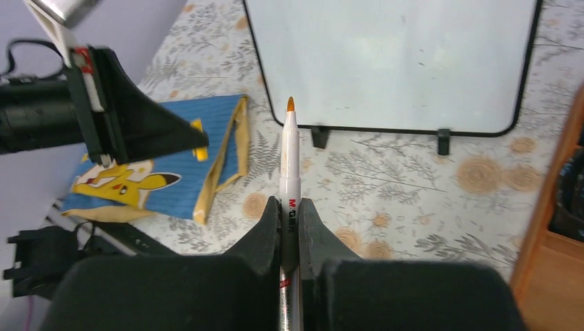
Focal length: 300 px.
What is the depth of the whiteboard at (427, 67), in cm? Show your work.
Actual size ≈ 29.2 cm
Edge pixels: (262, 67), (526, 67)
Size in pixels = 526 − 262 = 264 px
Depth = focal length × actual size ÷ size in pixels = 300 × 29.2 ÷ 264 = 33.2 cm
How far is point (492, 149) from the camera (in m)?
0.34
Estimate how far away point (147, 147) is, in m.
0.28
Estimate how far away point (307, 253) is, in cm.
8.0
